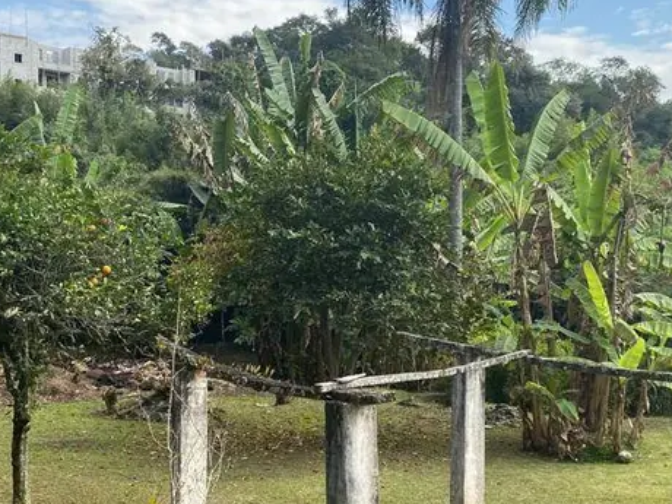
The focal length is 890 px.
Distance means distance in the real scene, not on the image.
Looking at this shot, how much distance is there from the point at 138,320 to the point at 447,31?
777 centimetres

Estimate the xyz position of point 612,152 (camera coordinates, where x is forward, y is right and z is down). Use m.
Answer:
(8.75, 2.69, -0.96)

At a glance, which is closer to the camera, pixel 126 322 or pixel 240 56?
pixel 126 322

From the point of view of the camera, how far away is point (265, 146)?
1283cm

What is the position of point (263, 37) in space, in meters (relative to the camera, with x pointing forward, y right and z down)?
(13.37, -1.08, -3.20)

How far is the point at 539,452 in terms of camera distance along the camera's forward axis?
31.6 ft

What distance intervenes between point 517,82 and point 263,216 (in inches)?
902

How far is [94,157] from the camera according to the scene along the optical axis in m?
17.0

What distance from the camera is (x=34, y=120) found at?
14.1m

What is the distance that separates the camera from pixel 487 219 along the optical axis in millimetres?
11956

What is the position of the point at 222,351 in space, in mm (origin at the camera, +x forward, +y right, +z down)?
(16607, -2120, 1861)

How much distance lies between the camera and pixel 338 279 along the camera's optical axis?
9.12 meters

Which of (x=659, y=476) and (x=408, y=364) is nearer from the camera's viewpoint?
(x=659, y=476)

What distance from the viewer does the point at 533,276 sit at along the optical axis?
1010cm

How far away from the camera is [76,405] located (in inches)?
475

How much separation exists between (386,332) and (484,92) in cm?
271

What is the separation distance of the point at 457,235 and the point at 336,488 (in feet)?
22.8

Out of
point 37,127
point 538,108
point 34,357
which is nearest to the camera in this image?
point 34,357

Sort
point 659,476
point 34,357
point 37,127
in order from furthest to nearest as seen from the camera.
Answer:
point 37,127 → point 659,476 → point 34,357

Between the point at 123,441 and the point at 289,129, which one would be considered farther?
the point at 289,129

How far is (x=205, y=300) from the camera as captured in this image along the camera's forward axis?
7662 millimetres

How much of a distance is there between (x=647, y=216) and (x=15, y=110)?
2156 cm

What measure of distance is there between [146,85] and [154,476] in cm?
2404
